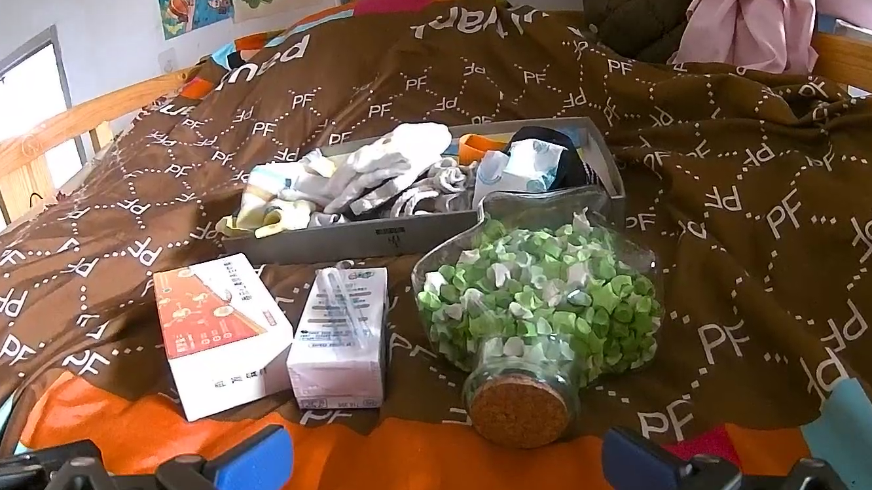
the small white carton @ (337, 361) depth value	26.2 centimeters
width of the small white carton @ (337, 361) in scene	5.5 centimeters
